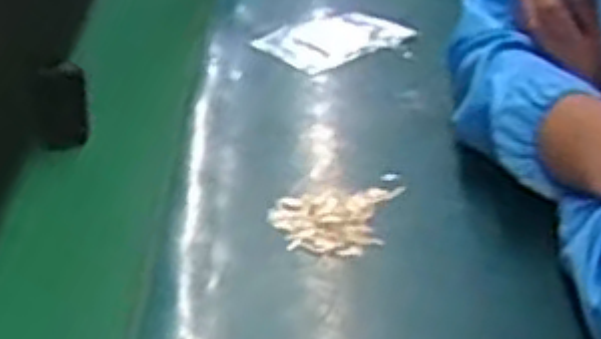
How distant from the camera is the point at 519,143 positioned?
0.850 meters

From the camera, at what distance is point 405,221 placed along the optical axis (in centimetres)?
89.2

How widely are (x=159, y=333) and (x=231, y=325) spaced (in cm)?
4.9

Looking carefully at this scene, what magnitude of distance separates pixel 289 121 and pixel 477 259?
0.847ft

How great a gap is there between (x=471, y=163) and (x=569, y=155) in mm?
137

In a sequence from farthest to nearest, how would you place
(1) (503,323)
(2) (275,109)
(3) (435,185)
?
(2) (275,109) → (3) (435,185) → (1) (503,323)

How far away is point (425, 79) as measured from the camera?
3.648ft

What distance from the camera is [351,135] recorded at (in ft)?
3.332

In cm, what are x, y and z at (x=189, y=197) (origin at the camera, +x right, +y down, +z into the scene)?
(-8.6, 2.2, 89.7)

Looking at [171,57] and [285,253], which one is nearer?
[285,253]

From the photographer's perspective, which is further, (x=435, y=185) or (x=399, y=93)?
(x=399, y=93)

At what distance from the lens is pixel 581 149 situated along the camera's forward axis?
0.814 metres

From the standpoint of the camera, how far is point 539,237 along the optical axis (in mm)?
888

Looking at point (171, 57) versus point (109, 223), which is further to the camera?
point (171, 57)

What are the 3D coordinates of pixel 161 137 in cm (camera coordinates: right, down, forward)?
(-19.8, -4.5, 165.2)

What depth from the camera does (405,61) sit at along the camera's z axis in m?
1.143

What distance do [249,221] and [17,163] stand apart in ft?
0.710

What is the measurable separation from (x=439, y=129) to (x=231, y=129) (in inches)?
7.16

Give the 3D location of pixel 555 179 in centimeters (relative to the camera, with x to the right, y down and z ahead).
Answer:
(18.6, 0.7, 84.6)

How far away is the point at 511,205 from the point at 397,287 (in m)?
0.158

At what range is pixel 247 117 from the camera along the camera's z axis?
1.042m

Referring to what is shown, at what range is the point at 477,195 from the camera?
936 mm

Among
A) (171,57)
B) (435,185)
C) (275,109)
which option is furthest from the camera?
(171,57)
